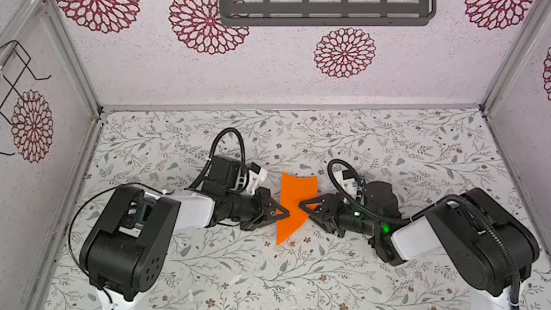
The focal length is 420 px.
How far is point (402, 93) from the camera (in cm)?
127.0
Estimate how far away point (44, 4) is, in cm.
96.8
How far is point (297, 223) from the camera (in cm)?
95.0
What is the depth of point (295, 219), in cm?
95.0
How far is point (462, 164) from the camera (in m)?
1.115
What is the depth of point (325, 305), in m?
0.871
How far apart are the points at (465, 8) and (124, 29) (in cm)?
87.0
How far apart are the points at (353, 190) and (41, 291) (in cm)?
72.3
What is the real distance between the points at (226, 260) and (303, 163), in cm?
33.3
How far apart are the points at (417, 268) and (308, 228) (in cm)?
25.5
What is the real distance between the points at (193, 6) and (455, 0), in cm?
65.1
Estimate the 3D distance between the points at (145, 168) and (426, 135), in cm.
78.3
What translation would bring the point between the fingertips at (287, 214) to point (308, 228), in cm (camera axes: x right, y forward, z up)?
5.0, 1.1, -3.3
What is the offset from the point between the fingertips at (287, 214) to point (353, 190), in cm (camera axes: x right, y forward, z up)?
14.7, -2.2, 5.9
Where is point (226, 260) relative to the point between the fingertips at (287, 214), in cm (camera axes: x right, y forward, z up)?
-13.9, -2.3, -9.8
